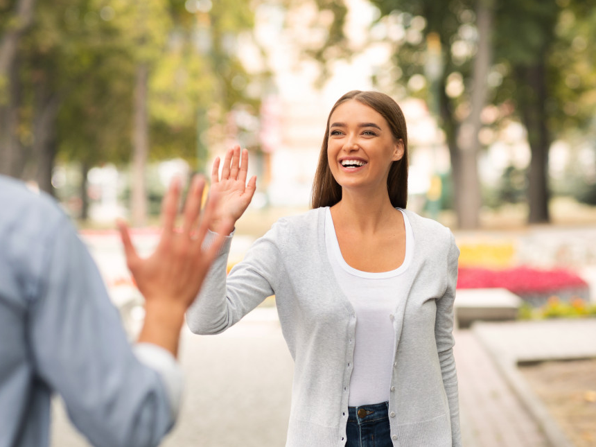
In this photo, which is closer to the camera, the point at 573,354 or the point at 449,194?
the point at 573,354

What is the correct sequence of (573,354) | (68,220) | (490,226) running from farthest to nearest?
1. (490,226)
2. (573,354)
3. (68,220)

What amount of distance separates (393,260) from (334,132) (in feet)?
1.63

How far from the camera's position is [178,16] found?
3160 cm

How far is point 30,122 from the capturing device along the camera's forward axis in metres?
37.5

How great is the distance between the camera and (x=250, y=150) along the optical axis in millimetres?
37623

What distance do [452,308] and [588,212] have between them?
46335 millimetres

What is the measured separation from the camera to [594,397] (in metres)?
7.85

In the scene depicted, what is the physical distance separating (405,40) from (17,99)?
44.6 ft

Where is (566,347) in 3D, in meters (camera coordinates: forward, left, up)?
(10.33, -2.87, -1.33)

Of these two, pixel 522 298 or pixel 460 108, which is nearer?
pixel 522 298

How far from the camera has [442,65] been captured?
102 feet

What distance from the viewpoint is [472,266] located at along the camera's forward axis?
17545 mm

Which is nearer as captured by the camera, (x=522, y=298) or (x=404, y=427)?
(x=404, y=427)

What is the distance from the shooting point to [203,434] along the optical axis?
7.04m

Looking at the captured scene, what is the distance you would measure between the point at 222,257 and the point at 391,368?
0.73 metres

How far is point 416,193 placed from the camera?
38.4 m

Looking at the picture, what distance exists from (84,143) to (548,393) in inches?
1388

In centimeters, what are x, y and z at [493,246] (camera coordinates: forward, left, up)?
(1954, -397, -46)

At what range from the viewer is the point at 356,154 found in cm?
319

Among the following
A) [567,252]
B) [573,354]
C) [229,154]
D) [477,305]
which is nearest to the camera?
[229,154]

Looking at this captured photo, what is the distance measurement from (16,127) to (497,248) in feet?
70.2

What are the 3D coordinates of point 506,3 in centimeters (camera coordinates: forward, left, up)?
(2953, -641, 677)
